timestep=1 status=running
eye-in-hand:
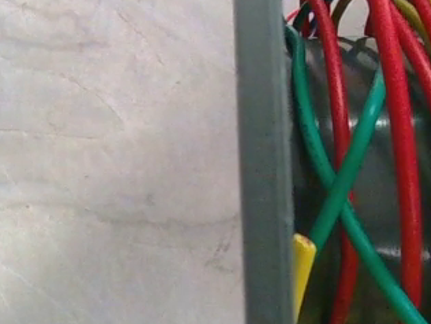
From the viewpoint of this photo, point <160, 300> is 34.1 cm away.
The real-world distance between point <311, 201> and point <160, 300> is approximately 26.2 cm.
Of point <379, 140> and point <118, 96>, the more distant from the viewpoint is point <118, 96>.
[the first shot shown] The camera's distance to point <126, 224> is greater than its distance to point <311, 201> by 25.0 cm.
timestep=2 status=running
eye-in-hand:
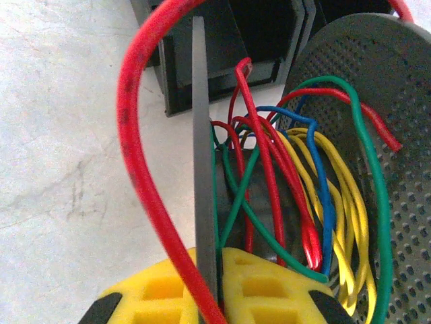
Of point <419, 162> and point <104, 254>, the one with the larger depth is point <104, 254>.
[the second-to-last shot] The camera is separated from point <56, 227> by 33.0 cm.
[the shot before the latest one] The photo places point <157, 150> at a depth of 37.0 cm.
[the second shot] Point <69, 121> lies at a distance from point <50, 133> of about 1.8 cm.
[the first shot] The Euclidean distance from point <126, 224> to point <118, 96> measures 8.7 cm.
